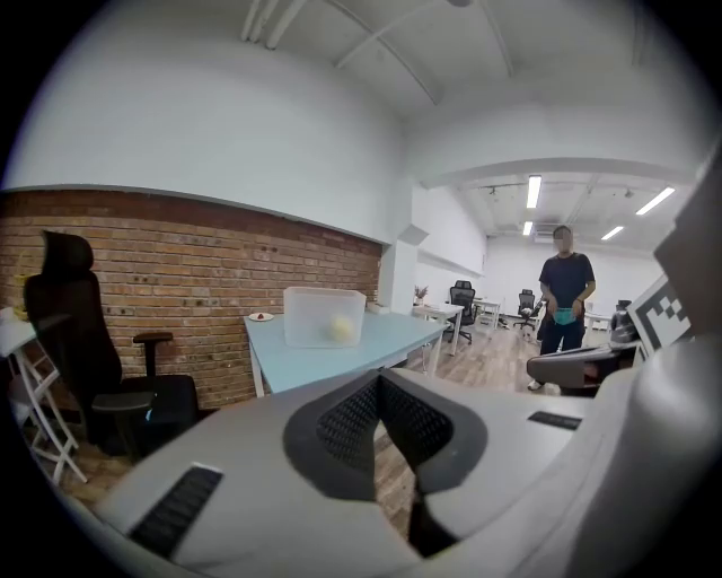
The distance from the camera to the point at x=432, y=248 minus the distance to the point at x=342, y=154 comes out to one hundred ten centimetres.
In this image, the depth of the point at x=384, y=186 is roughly one hundred forty-eight centimetres.
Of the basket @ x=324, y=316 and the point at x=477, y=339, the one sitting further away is the point at x=477, y=339.
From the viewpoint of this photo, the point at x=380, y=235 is one hundred fifty-two centimetres away.
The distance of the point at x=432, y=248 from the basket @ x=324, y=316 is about one hundred ninety-eight centimetres.
